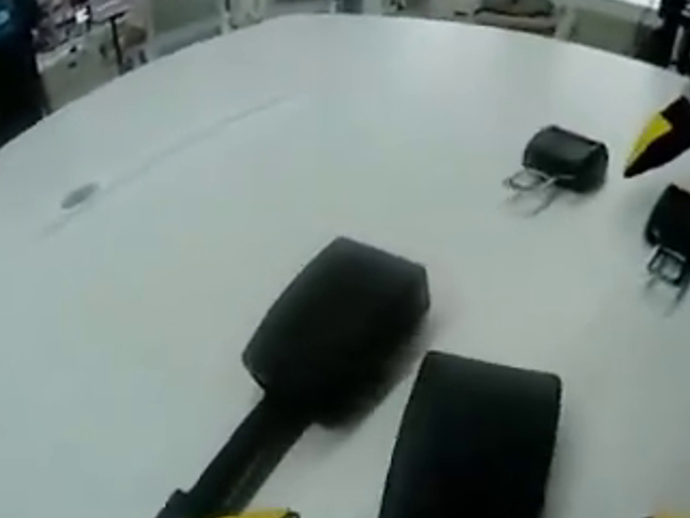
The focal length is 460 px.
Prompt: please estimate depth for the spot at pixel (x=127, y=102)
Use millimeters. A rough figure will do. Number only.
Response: 586

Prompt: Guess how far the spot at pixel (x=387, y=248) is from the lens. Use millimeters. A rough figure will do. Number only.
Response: 243

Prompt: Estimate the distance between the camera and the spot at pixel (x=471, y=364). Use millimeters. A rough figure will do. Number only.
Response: 142

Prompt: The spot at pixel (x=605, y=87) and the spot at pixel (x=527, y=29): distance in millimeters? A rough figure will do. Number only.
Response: 2721

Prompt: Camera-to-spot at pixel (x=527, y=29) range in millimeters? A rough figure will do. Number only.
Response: 2623

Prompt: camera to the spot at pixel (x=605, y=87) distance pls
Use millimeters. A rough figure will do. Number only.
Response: 436

